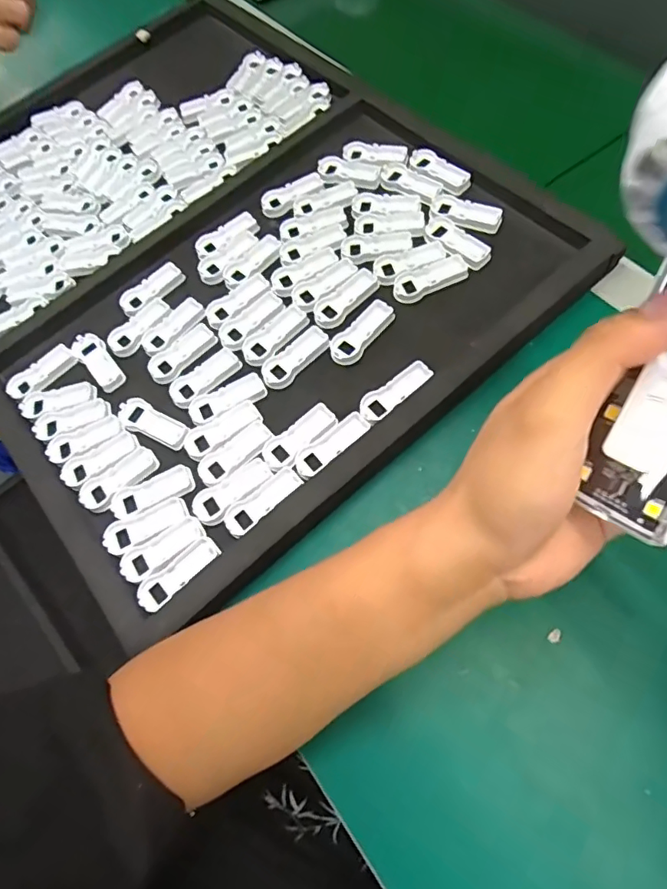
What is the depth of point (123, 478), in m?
0.360
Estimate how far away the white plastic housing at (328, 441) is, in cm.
35.0
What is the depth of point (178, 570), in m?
0.329
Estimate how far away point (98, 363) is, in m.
0.410
